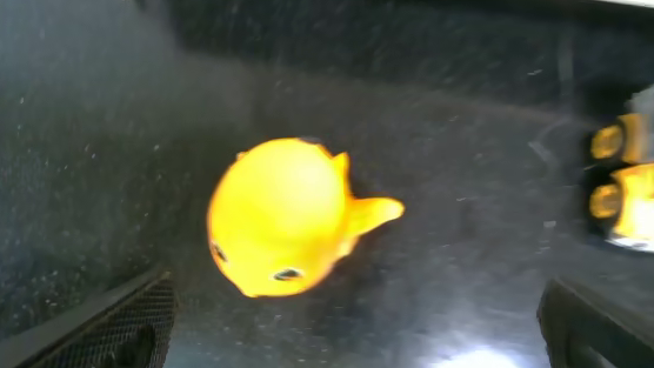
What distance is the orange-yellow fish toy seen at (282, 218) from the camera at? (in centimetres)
15.1
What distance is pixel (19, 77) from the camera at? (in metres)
0.339
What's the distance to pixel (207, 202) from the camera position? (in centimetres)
29.2
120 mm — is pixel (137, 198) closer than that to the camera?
Nope.
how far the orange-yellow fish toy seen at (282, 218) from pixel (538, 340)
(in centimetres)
20.4
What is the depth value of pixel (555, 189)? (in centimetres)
27.1
